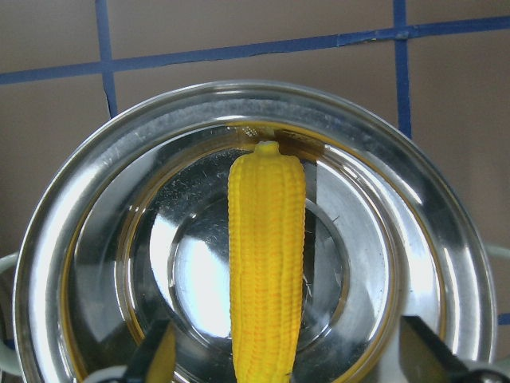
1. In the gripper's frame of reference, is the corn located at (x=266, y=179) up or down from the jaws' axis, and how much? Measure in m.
0.059 metres up
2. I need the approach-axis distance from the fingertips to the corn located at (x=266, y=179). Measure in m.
0.065 metres
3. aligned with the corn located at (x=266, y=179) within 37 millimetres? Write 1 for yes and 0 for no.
0
